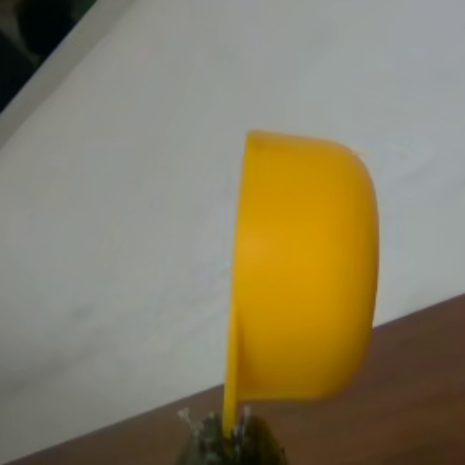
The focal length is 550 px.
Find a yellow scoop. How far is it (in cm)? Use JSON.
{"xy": [305, 253], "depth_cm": 9.4}
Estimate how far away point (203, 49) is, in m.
0.43
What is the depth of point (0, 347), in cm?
76.0
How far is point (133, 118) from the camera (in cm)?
48.7
